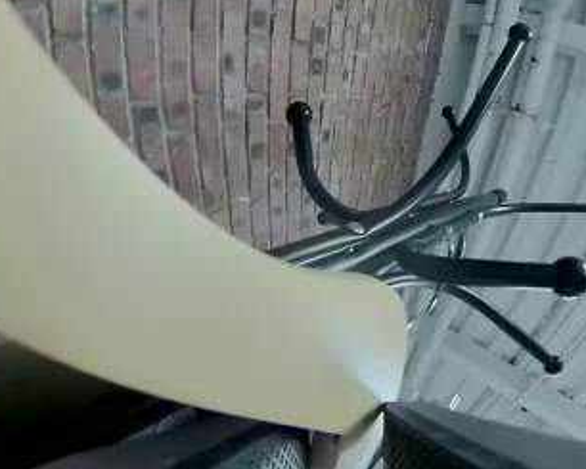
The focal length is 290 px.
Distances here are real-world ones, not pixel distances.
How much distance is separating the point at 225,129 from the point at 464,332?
1954mm

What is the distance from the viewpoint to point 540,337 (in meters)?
1.304

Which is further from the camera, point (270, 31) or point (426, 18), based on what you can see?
point (426, 18)

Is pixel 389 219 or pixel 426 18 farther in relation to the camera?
pixel 426 18

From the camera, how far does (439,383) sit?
2.042 m

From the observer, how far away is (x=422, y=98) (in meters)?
1.080

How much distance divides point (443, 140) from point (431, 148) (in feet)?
0.214

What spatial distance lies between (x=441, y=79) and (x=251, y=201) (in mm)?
1017

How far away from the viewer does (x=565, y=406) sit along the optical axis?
1167 millimetres

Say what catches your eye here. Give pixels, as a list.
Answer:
- cream bar [54, 228]

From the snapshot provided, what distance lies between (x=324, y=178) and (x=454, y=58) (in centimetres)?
85.6

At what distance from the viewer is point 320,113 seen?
0.764m

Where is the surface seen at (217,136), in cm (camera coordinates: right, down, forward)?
(-16.2, -20.6, 60.4)

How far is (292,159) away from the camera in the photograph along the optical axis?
769mm

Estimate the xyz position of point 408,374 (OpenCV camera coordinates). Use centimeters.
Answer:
(81.9, 101.9, 182.8)

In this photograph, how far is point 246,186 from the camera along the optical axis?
0.706 meters

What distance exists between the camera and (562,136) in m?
0.989

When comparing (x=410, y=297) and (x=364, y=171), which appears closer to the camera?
(x=364, y=171)
